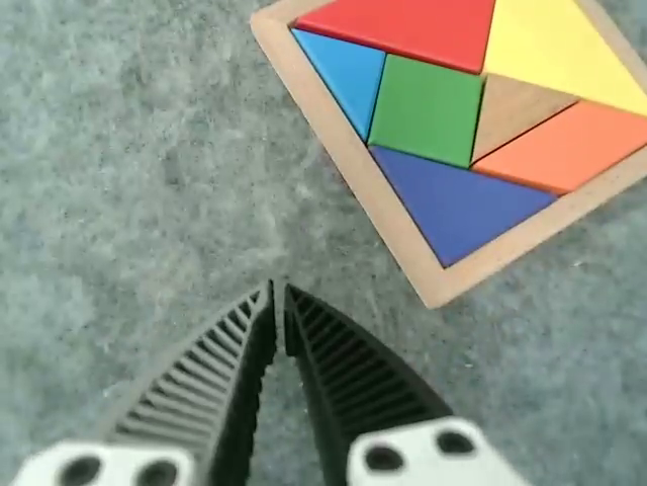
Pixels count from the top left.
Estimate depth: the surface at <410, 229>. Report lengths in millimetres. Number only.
158

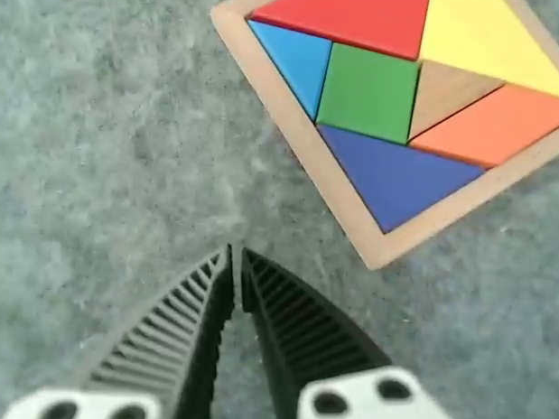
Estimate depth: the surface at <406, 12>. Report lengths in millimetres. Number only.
173

